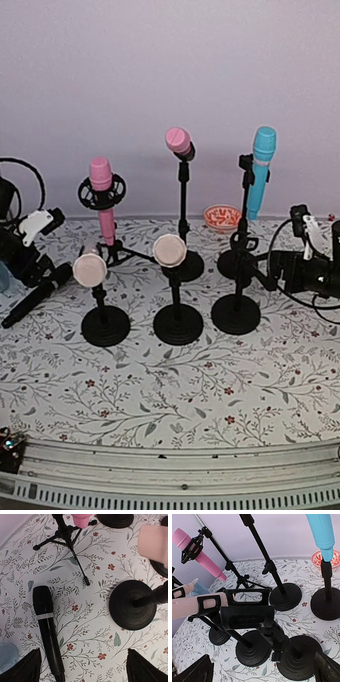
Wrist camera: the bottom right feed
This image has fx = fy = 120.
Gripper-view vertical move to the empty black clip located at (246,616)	Up.
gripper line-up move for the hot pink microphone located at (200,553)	17 centimeters left; 8 centimeters up.
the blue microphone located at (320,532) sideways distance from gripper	8 centimeters right.
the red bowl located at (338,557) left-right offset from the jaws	27 centimeters right.
